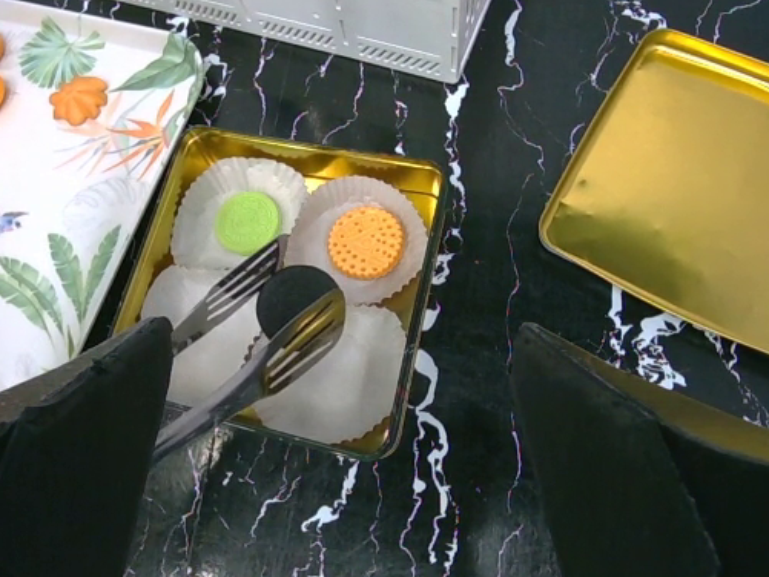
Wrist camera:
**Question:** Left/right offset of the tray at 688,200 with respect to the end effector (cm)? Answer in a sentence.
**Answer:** The sideways correction needed to align the end effector with the tray at 688,200 is 21.7 centimeters right.

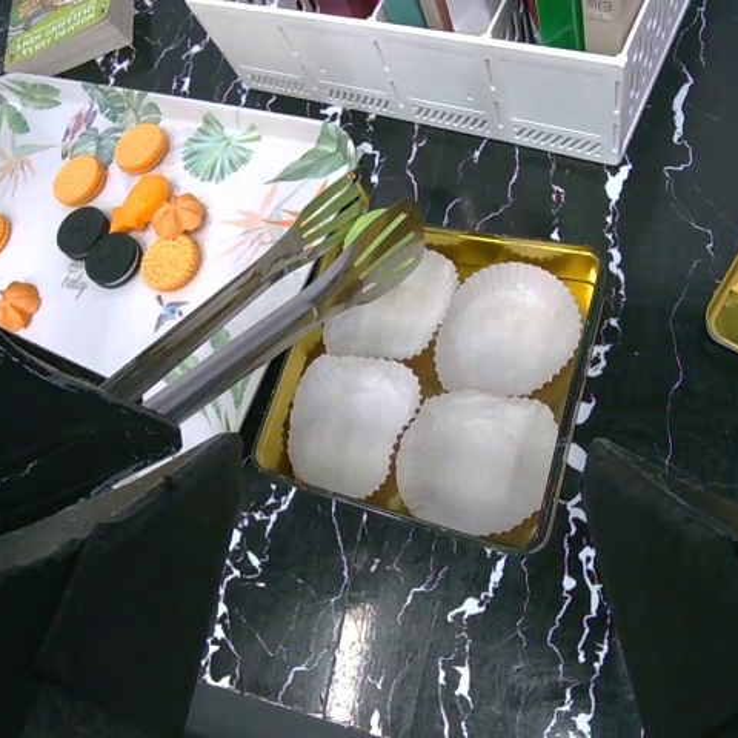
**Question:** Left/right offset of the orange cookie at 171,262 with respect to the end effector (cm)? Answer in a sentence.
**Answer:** The sideways correction needed to align the end effector with the orange cookie at 171,262 is 18.1 centimeters left.

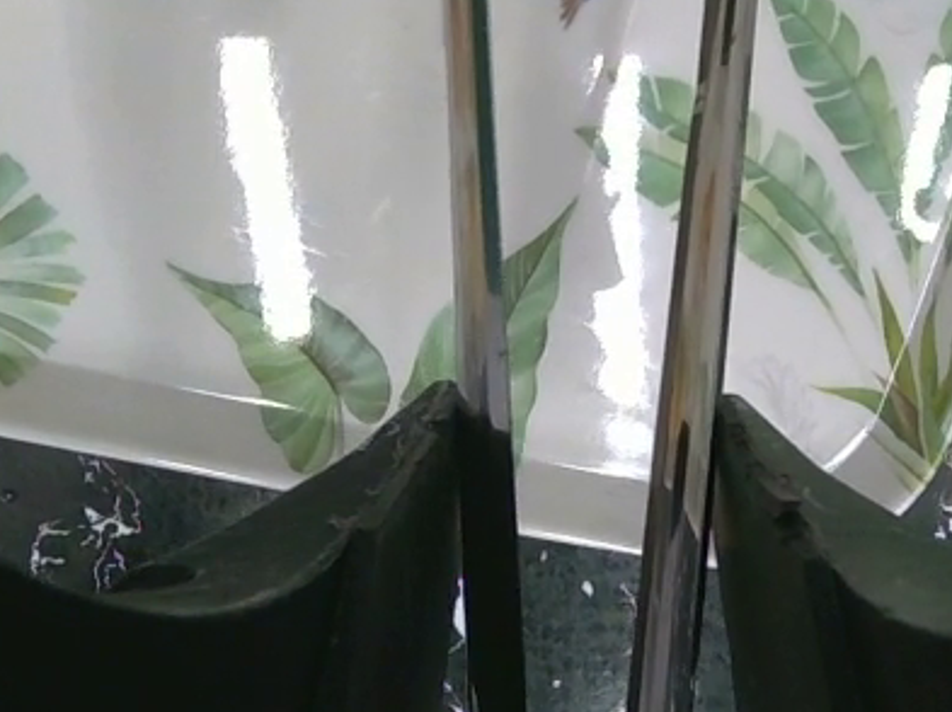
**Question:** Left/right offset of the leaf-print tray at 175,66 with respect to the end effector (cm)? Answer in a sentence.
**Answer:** The sideways correction needed to align the end effector with the leaf-print tray at 175,66 is 8.8 centimeters left.

